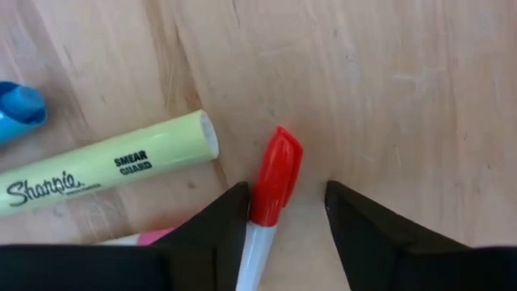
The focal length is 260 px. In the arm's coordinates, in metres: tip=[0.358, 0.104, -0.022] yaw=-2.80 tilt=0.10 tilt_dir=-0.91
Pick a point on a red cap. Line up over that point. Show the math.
Red cap: at (277, 165)
Going straight down, the gripper lands at: (285, 191)
Gap right in the picture: about -0.003 m
Gap up in the picture: about 0.020 m
Picture right, in the arm's axes = (cos(yaw), sin(yaw)) = (cos(-2.80), sin(-2.80)) = (-0.942, -0.335)
Picture up, in the arm's axes = (-sin(yaw), cos(yaw)) = (0.335, -0.942)
Move = gap right * picture right + gap up * picture up = -0.003 * (-0.942, -0.335) + 0.020 * (0.335, -0.942) = (0.010, -0.018) m
Target = tip + move = (0.358, 0.104) + (0.010, -0.018) = (0.368, 0.086) m
Distance to move = sqrt(0.010^2 + (-0.018)^2) = 0.021 m
Lined up already (within 0.02 m)? 0.021 >= 0.02, so no
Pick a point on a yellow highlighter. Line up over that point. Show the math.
Yellow highlighter: at (106, 175)
Going straight down, the gripper lands at: (285, 191)
Gap right in the picture: about -0.055 m
Gap up in the picture: about 0.018 m
Picture right, in the arm's axes = (cos(yaw), sin(yaw)) = (cos(-2.80), sin(-2.80)) = (-0.942, -0.335)
Picture up, in the arm's axes = (-sin(yaw), cos(yaw)) = (0.335, -0.942)
Move = gap right * picture right + gap up * picture up = -0.055 * (-0.942, -0.335) + 0.018 * (0.335, -0.942) = (0.058, 0.001) m
Target = tip + move = (0.358, 0.104) + (0.058, 0.001) = (0.416, 0.105) m
Distance to move = sqrt(0.058^2 + 0.001^2) = 0.058 m
Lined up already (within 0.02 m)? 0.058 >= 0.02, so no
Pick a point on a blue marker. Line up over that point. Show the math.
Blue marker: at (17, 109)
Going straight down, the gripper lands at: (285, 191)
Gap right in the picture: about -0.078 m
Gap up in the picture: about 0.037 m
Picture right, in the arm's axes = (cos(yaw), sin(yaw)) = (cos(-2.80), sin(-2.80)) = (-0.942, -0.335)
Picture up, in the arm's axes = (-sin(yaw), cos(yaw)) = (0.335, -0.942)
Move = gap right * picture right + gap up * picture up = -0.078 * (-0.942, -0.335) + 0.037 * (0.335, -0.942) = (0.086, -0.009) m
Target = tip + move = (0.358, 0.104) + (0.086, -0.009) = (0.444, 0.095) m
Distance to move = sqrt(0.086^2 + (-0.009)^2) = 0.086 m
Lined up already (within 0.02 m)? 0.086 >= 0.02, so no
